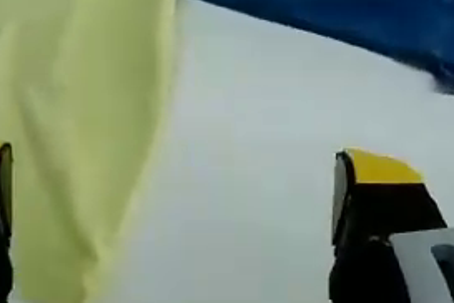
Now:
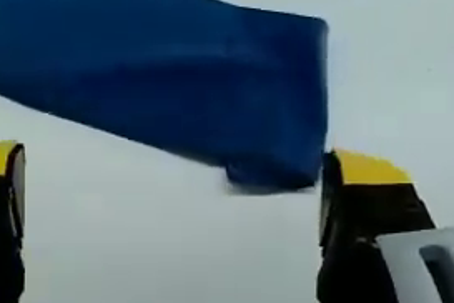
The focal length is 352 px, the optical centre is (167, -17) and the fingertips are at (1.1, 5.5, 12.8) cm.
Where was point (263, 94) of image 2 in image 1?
[450, 21]
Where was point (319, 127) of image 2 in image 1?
out of view
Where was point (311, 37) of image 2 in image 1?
out of view
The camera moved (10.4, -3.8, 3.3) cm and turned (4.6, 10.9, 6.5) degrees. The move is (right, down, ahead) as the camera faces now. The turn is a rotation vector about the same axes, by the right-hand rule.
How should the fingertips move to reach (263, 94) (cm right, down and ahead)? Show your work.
Same point in image 1: (450, 21)
Lens distortion: too large to triangulate
Estimated depth ≈ 17.8 cm
Right of the camera ≈ 5.2 cm
Down from the camera ≈ 5.9 cm
From the fingertips = (right, down, depth) − fingertips = (5.2, 5.9, 17.8) − (1.1, 5.5, 12.8) = (4.1, 0.4, 5.0) cm
Is that point where the fingertips would close? no
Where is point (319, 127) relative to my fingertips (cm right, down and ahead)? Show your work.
Same point in image 1: out of view, so can't triangulate
Estimated depth ≈ 15.8 cm
Right of the camera ≈ 7.8 cm
Down from the camera ≈ 7.4 cm
From the fingertips = (right, down, depth) − fingertips = (7.8, 7.4, 15.8) − (1.1, 5.5, 12.8) = (6.7, 1.9, 3.0) cm
Is that point where the fingertips would close? no
